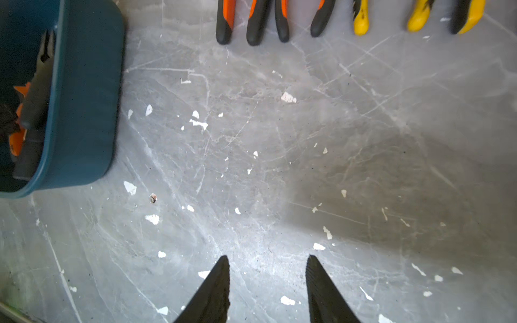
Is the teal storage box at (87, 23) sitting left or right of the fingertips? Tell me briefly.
Confirmed: left.
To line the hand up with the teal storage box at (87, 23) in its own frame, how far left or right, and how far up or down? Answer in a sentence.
It's 183 mm to the left and 124 mm up in the gripper's frame.
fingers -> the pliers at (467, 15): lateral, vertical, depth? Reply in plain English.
145 mm to the right, 119 mm up and 100 mm forward to reach the pliers at (467, 15).
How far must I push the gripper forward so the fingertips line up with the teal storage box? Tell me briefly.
The teal storage box: 161 mm.
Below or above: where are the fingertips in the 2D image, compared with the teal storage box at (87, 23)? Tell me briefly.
In the 2D image, the fingertips are below the teal storage box at (87, 23).
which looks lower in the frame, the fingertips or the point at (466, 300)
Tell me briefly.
The point at (466, 300) is lower in the frame.
